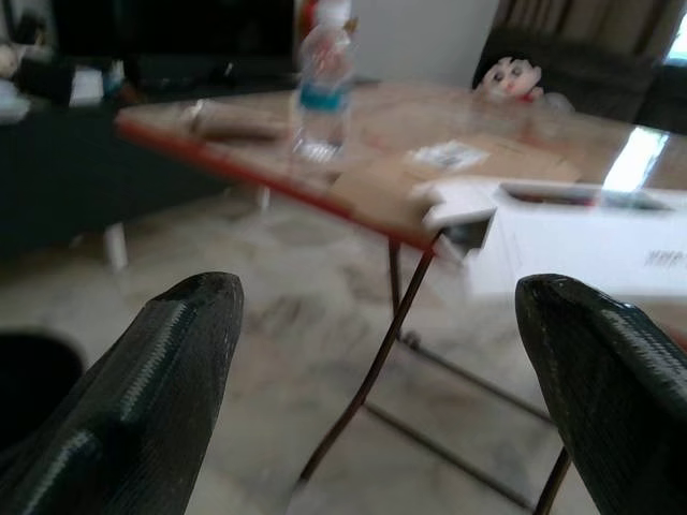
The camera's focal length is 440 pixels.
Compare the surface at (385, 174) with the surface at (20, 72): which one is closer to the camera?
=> Going with the surface at (385, 174).
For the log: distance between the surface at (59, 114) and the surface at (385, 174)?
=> They're about 902 millimeters apart.
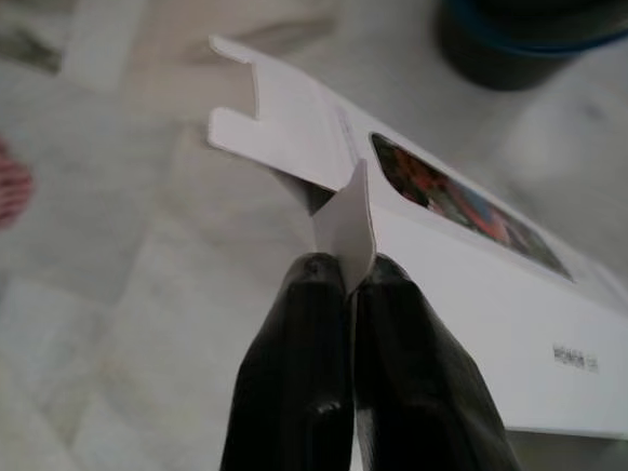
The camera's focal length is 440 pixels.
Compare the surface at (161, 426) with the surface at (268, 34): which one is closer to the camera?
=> Going with the surface at (161, 426).
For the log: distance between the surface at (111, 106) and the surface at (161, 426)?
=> They're about 571 millimeters apart.
